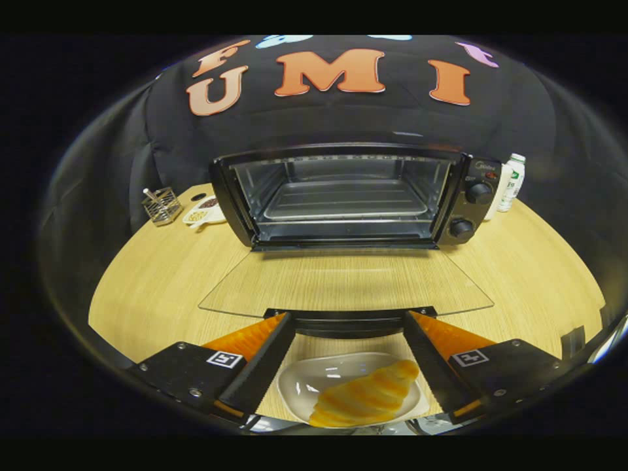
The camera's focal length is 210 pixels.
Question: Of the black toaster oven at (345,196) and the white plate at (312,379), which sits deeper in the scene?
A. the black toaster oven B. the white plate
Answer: A

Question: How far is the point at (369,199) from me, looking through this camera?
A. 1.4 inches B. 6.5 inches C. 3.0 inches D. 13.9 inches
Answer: D

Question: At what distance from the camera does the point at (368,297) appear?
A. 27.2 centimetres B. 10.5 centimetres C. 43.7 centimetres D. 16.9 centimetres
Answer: A

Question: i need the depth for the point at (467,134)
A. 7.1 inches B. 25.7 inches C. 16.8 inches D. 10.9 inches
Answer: B

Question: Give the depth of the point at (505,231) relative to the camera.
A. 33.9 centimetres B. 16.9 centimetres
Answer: A

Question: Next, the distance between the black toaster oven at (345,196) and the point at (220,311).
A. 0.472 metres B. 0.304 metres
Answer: B

